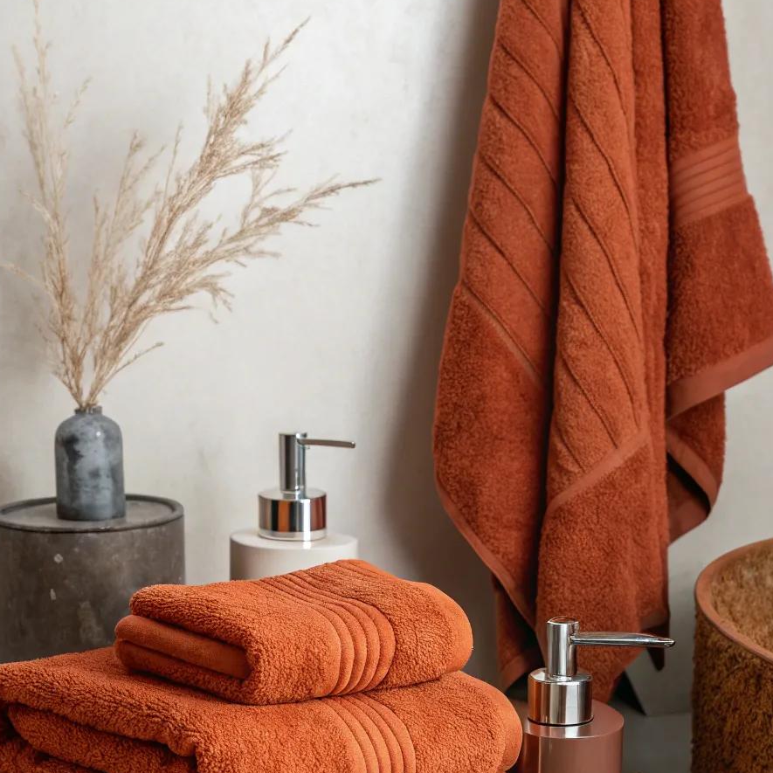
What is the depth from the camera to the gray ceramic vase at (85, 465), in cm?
96.2
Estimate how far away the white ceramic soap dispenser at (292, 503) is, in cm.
96.8
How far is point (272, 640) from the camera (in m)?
0.741
